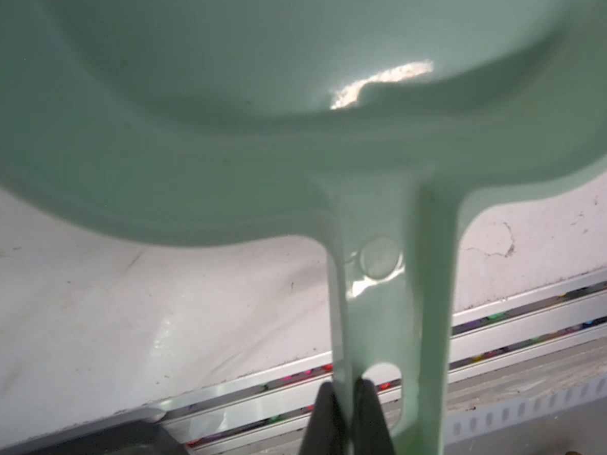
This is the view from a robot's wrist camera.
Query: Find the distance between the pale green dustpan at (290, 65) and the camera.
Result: ~8.3 centimeters
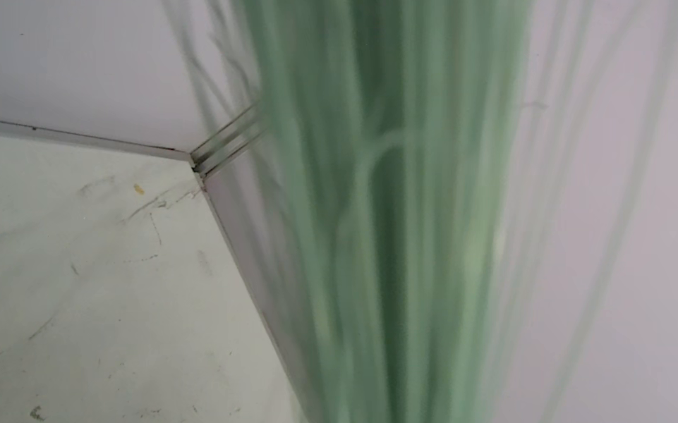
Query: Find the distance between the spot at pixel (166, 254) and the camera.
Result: ~55.3 centimeters
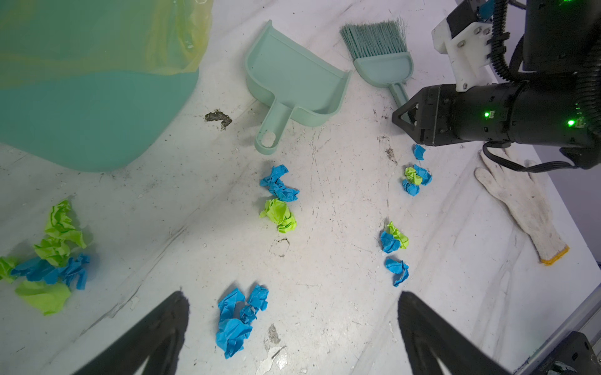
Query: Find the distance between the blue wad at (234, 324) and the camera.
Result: ~20.4 centimeters
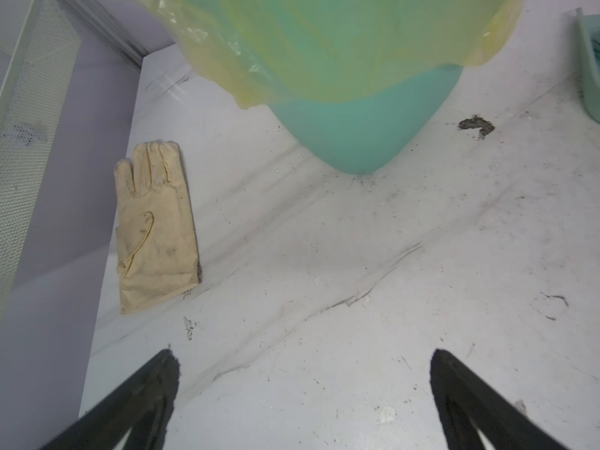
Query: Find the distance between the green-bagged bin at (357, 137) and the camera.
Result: ~20.4 centimeters
